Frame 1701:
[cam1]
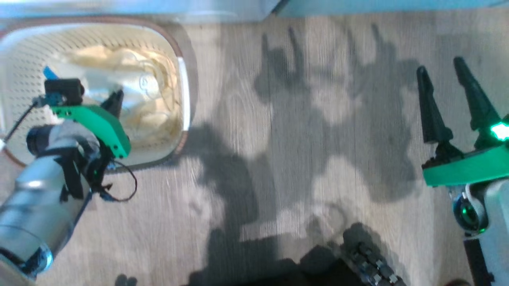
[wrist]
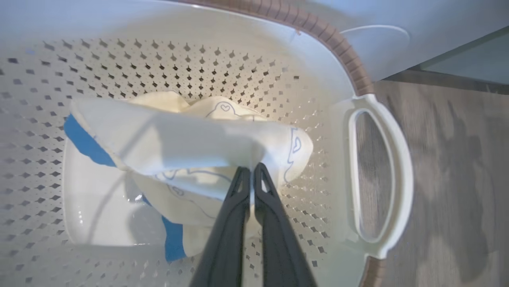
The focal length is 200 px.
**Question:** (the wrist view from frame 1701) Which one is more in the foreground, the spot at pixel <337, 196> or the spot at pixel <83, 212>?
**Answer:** the spot at pixel <337, 196>

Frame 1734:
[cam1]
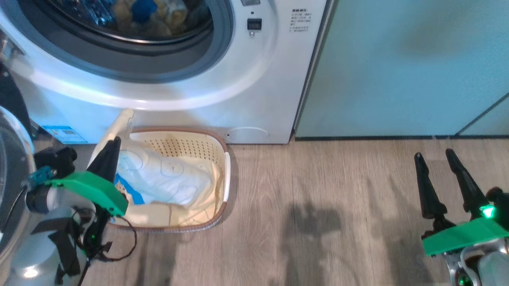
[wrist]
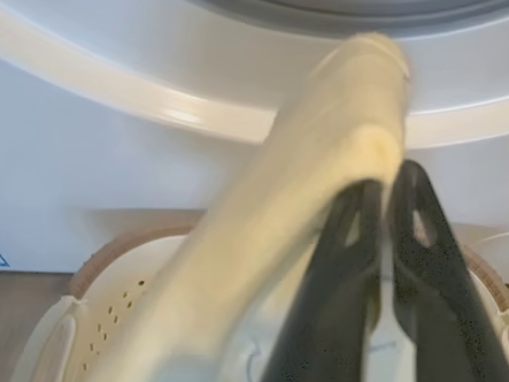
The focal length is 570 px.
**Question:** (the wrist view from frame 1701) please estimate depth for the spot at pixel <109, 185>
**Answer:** around 21.2 cm

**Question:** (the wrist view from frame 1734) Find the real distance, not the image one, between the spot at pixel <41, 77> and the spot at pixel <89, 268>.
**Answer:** around 14.1 cm

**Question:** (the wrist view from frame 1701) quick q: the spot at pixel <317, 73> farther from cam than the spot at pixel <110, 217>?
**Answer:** no

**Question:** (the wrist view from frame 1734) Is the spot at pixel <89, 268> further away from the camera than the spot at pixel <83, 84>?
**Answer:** yes

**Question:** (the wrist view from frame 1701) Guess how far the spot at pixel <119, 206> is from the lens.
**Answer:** around 21.2 cm

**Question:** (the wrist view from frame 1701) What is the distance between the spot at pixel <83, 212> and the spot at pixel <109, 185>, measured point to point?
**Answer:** around 3.8 cm

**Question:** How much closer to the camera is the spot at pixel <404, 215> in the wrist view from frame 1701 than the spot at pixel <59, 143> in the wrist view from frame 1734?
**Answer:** 26.5 cm

